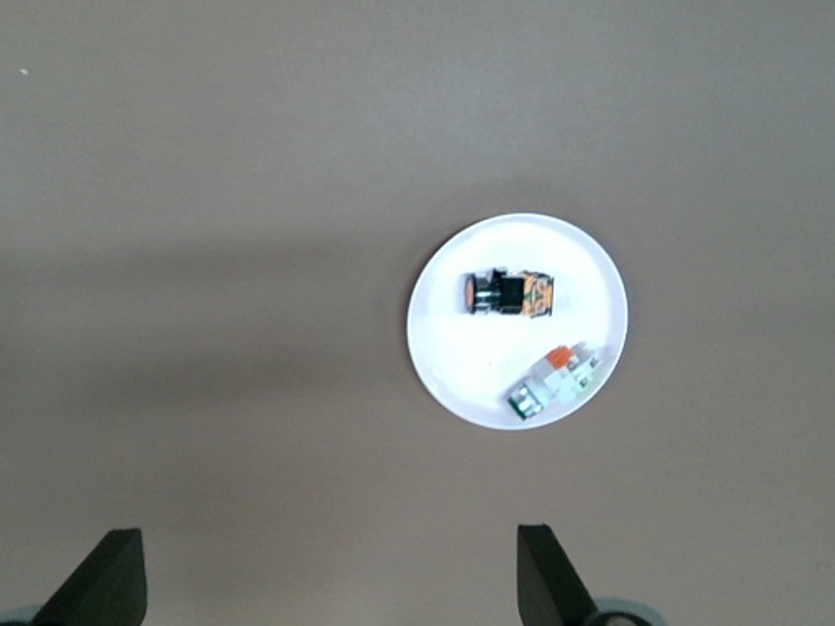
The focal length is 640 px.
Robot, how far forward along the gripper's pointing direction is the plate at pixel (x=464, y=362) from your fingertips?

It's 382 millimeters.

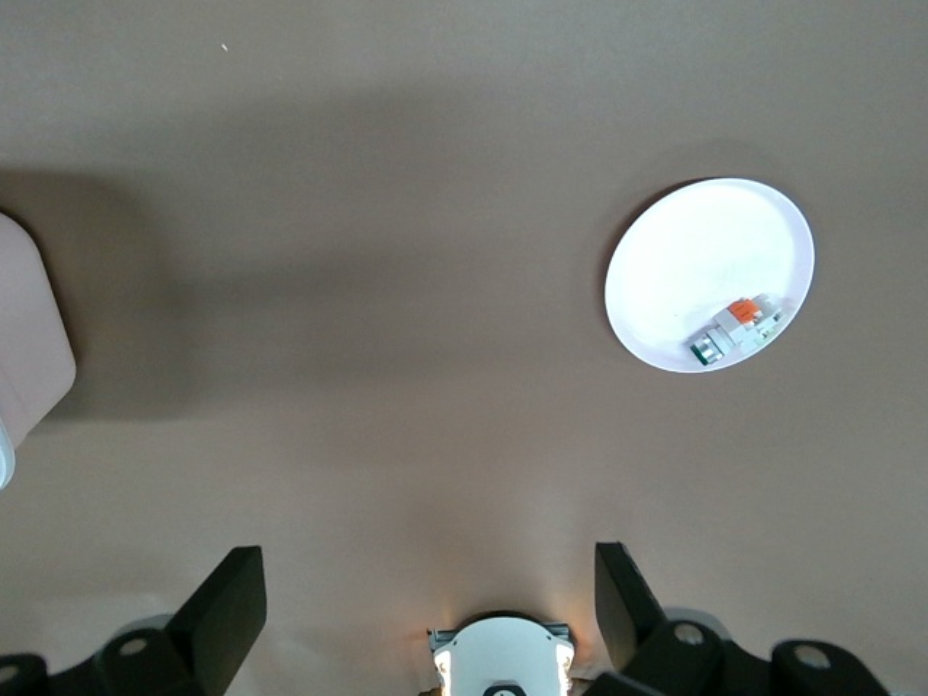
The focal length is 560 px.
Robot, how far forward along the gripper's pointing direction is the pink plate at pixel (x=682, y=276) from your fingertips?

It's 359 millimeters.

